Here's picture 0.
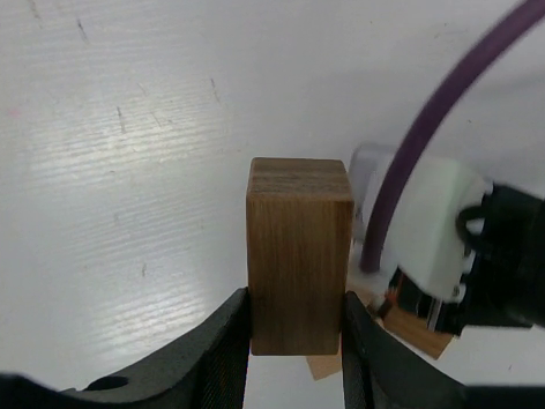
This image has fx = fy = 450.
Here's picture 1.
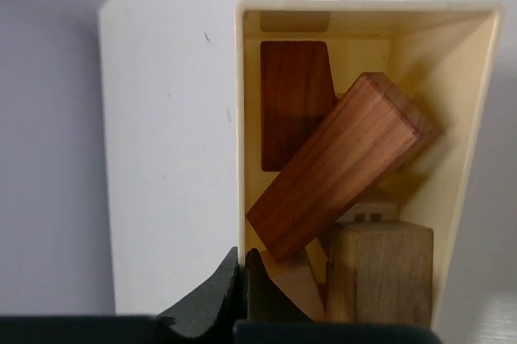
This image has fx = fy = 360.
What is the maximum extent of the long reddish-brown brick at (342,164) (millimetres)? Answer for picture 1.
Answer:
approximately 74 mm
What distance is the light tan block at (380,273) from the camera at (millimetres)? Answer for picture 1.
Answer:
approximately 123 mm
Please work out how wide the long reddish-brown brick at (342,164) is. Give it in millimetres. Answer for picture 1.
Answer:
approximately 28 mm
